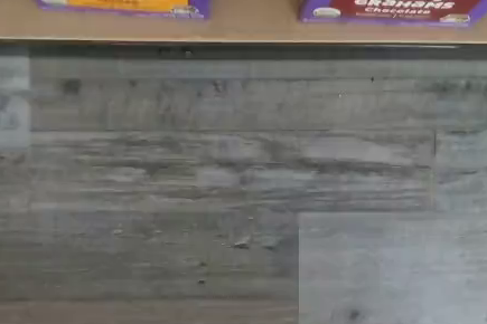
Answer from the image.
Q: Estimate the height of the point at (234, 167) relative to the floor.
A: 0.0 centimeters
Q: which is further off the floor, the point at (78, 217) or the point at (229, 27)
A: the point at (229, 27)
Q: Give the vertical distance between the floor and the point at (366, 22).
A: 7.7 centimeters
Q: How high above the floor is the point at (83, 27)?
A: 6.8 centimeters
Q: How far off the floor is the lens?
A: 62.2 centimeters
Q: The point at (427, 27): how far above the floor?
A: 7.4 centimeters
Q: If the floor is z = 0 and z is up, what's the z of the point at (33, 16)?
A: 6.9 centimeters
